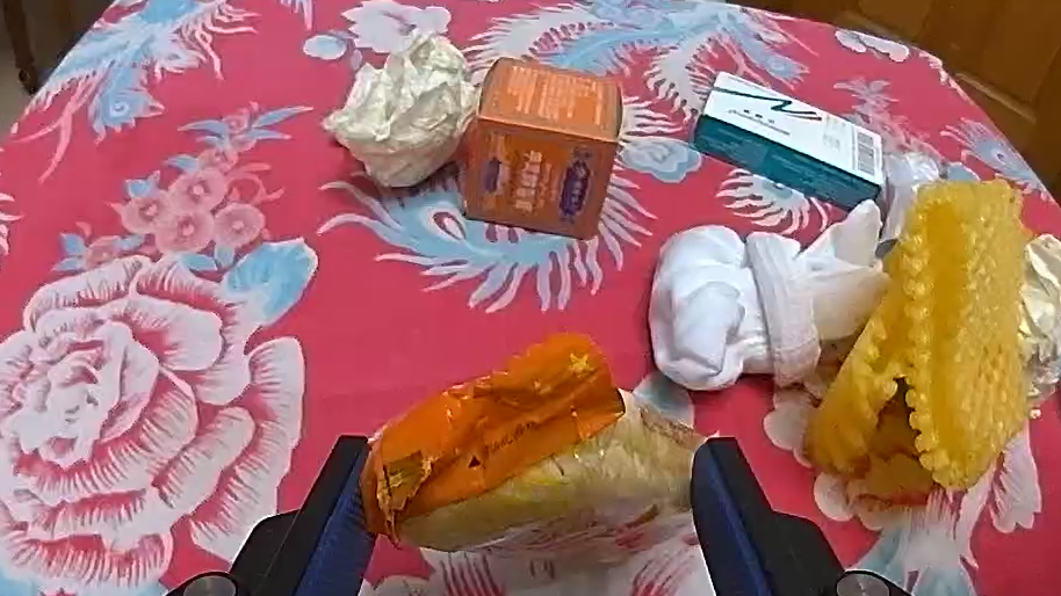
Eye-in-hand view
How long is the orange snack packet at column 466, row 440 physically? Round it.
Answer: approx. 4 centimetres
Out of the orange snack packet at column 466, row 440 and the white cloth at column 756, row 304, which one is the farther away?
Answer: the white cloth
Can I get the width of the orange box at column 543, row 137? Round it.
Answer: approx. 5 centimetres
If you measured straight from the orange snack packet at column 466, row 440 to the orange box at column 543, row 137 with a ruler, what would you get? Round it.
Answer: approx. 15 centimetres
